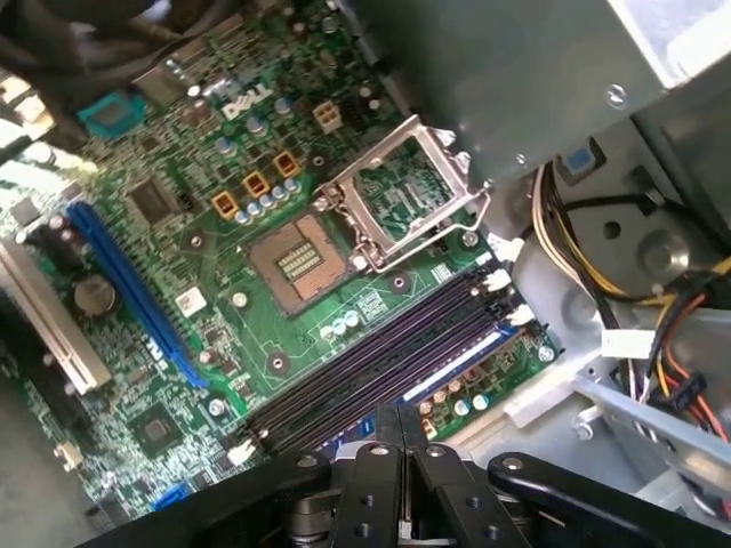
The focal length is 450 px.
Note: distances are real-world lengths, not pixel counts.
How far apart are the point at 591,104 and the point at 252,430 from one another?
0.645 feet

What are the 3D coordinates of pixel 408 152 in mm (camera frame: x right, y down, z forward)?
(21, -65, 232)

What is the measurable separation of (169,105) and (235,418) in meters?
0.16

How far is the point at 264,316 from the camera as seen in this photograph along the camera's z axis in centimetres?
23.1

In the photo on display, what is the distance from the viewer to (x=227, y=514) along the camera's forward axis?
8.7cm

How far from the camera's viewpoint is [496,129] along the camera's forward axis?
0.556ft

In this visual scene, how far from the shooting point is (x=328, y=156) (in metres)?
0.23

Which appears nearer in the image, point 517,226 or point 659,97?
point 659,97

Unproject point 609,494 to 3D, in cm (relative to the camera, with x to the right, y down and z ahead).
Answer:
(5.1, 4.5, 9.3)

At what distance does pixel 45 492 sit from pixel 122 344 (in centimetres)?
7.6

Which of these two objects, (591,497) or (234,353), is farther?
(234,353)

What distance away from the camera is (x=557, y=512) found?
0.10 meters

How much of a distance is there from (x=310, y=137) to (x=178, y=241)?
0.281 feet

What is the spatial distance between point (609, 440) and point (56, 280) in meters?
0.31

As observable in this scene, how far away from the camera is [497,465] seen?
0.11 metres

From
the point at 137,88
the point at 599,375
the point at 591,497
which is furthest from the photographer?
the point at 599,375

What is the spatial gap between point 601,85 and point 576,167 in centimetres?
14.8

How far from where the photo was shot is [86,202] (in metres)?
0.22

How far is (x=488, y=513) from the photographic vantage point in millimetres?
86

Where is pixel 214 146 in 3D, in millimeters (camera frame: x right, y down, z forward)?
(-78, -68, 229)

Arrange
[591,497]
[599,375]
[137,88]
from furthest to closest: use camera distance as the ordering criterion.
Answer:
1. [599,375]
2. [137,88]
3. [591,497]

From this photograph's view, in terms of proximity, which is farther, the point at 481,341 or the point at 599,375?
the point at 599,375

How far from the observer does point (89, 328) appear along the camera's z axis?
0.750ft
